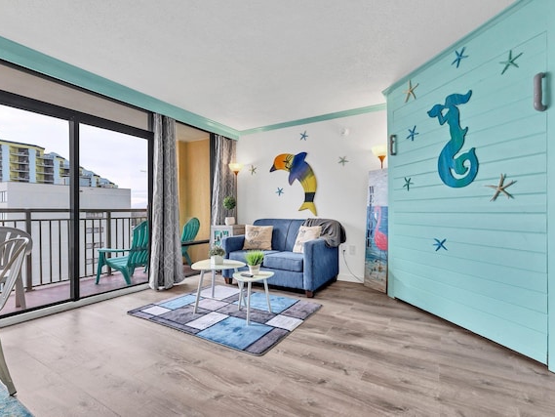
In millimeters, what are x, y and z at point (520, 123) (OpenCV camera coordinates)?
(1649, -576, 1885)

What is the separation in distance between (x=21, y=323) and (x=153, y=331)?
1241 mm

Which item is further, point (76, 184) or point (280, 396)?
point (76, 184)

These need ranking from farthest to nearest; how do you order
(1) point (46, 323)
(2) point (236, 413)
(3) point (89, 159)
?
(3) point (89, 159) > (1) point (46, 323) > (2) point (236, 413)

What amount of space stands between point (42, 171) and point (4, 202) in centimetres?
50

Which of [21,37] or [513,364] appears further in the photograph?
[21,37]

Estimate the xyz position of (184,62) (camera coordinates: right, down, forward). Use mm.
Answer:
(-871, -1380, 2706)

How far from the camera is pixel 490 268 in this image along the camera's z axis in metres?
2.09

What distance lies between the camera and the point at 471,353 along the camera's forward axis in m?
1.96

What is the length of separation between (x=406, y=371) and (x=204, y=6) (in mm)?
2730

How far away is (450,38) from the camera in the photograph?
2.30m

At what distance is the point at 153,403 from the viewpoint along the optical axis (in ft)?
4.91

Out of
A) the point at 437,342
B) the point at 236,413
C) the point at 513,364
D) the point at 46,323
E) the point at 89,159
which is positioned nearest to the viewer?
the point at 236,413

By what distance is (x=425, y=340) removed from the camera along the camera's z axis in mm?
2164

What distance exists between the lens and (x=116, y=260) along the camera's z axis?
12.3 ft

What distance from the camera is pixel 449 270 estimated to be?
2434 mm

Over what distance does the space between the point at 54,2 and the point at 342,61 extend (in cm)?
223

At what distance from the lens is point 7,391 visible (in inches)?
60.3

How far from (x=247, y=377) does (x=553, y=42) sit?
275cm

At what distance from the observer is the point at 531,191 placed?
6.00 feet

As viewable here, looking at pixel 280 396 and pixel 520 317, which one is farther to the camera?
pixel 520 317

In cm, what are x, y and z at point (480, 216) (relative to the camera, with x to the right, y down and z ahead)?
(157, 6, 216)

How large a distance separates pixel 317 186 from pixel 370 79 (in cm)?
165
